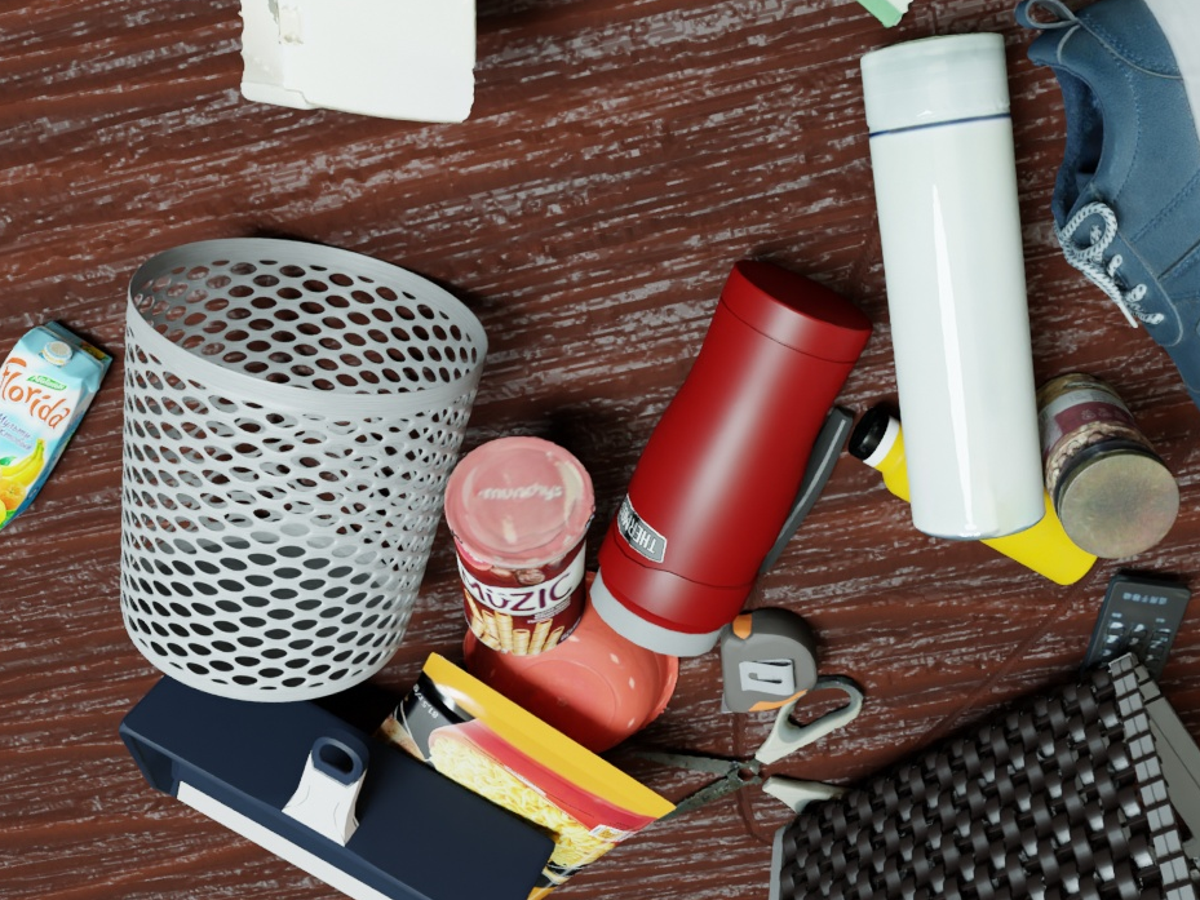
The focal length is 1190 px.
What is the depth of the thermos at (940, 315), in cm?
56.2
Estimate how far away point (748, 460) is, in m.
0.583
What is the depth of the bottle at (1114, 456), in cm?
59.9
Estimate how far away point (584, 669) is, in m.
0.679
